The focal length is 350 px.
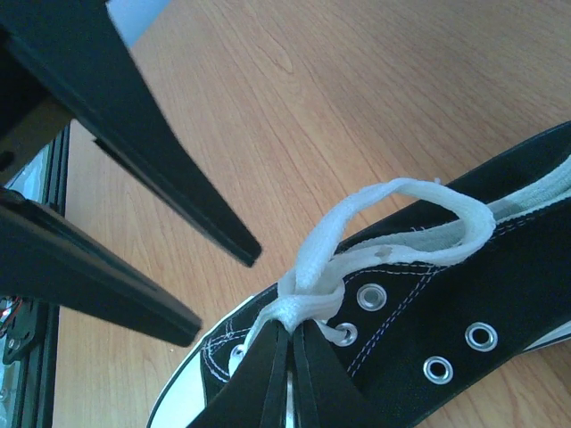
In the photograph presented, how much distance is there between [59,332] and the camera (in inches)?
13.34

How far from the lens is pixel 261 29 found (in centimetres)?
31.5

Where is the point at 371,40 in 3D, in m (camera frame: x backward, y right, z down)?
(-0.230, 0.057, -0.114)

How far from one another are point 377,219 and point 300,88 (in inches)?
4.94

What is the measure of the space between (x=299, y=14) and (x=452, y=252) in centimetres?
26.1

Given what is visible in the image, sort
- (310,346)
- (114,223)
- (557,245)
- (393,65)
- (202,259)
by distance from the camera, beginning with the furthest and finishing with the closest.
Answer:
(114,223) > (202,259) > (393,65) > (557,245) > (310,346)

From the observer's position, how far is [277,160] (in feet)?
0.794

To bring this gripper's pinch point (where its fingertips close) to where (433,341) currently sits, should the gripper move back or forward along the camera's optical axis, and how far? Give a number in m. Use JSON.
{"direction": "forward", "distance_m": 0.018}

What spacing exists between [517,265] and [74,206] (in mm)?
460

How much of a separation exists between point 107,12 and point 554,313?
135 millimetres

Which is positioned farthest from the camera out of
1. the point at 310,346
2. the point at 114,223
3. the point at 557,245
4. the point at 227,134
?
the point at 114,223

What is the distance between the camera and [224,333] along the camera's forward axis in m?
0.173

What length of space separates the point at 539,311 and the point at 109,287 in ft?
0.381

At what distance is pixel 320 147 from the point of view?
0.223m

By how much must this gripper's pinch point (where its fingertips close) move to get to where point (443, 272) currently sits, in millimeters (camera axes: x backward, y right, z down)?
(-19, 51, -14)

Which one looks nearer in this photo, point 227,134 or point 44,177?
point 227,134

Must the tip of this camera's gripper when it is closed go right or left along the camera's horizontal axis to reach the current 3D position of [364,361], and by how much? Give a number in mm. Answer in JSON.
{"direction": "right", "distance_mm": 27}

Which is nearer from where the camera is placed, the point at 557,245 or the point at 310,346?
the point at 310,346

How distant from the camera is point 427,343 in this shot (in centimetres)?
11.4

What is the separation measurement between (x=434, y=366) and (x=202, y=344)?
0.386 ft

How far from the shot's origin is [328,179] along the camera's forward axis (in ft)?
0.689

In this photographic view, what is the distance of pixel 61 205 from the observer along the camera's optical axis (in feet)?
1.499

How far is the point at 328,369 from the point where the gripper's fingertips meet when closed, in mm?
33

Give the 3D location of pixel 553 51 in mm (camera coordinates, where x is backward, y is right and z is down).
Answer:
(-160, 123, -75)

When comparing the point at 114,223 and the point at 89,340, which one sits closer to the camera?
the point at 89,340

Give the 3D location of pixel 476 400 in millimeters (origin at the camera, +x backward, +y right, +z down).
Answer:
(-131, 72, 71)

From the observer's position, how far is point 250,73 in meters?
0.300
